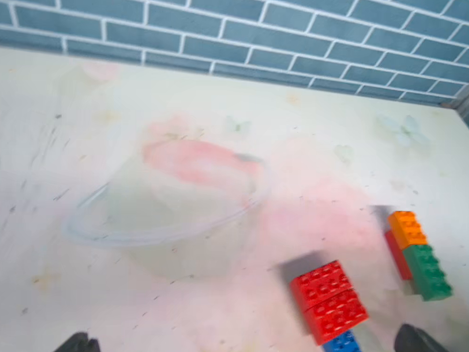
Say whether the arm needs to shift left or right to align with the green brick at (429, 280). Right.
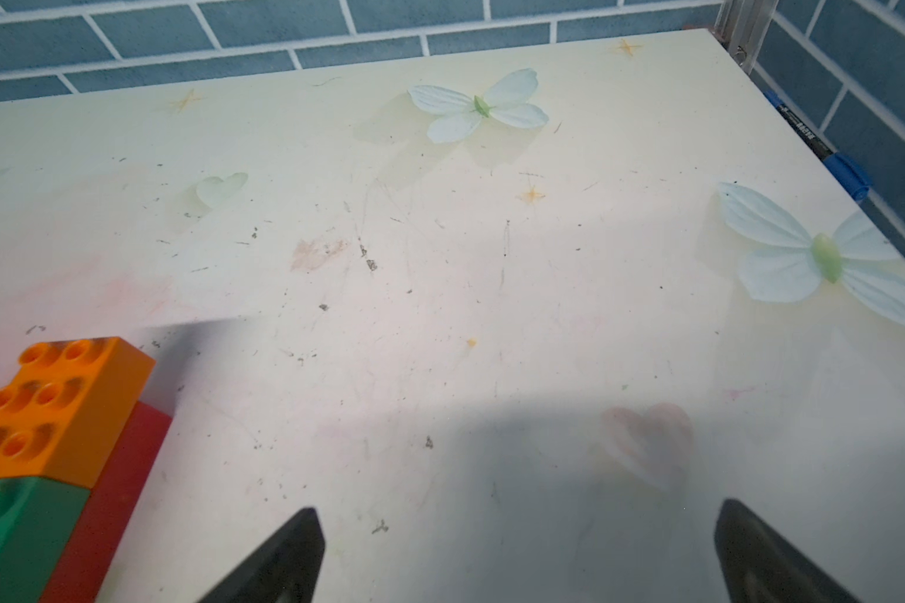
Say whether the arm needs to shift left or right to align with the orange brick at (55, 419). Left.
